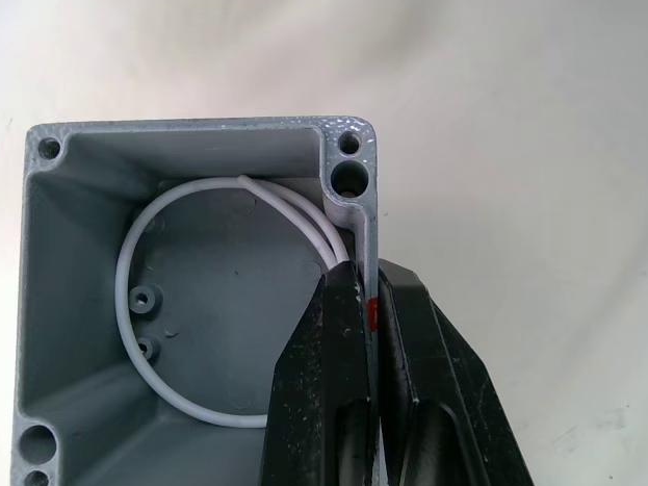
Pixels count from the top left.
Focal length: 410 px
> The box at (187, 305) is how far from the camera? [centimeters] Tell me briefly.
The depth of the box at (187, 305) is 11.5 cm.
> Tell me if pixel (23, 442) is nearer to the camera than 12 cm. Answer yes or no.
yes
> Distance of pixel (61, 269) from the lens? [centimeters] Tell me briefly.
Along the camera's viewing axis, pixel (61, 269) is 9.1 cm out.
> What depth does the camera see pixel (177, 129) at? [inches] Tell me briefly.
The range from the camera to pixel (177, 129) is 3.1 in.
